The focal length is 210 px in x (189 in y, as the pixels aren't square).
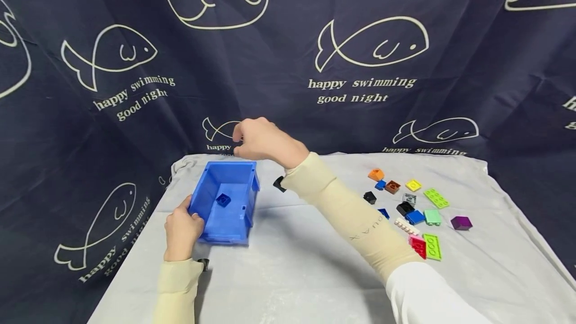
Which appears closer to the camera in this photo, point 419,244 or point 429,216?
point 419,244

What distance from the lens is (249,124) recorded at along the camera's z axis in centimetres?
36.0

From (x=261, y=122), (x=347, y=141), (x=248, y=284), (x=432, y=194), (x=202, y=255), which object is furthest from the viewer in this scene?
(x=347, y=141)

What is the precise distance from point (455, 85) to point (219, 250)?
0.753m

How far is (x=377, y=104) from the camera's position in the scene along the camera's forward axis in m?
0.578

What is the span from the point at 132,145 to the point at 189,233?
1.181 ft

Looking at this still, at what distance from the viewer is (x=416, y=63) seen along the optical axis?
477 millimetres

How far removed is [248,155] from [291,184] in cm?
8.8

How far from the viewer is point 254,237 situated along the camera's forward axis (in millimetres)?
575

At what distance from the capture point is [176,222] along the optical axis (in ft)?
1.496

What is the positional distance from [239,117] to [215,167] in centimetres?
19.0

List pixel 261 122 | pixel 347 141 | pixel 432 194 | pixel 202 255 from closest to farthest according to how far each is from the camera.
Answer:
pixel 261 122 < pixel 202 255 < pixel 432 194 < pixel 347 141

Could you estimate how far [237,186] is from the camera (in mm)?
678

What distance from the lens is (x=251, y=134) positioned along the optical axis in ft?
1.146

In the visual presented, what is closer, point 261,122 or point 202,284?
point 261,122

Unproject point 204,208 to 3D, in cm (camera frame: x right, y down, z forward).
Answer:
(-22.8, 15.1, 61.3)

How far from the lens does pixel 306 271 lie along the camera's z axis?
1.655ft

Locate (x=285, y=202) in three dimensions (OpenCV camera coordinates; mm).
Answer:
(7, 137, 633)

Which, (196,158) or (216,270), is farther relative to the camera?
(196,158)

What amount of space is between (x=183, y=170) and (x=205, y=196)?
0.212 m

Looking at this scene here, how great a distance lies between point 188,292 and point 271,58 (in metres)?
0.572

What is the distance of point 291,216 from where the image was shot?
0.602 metres

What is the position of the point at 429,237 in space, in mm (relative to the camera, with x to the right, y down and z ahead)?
(370, 212, 534)
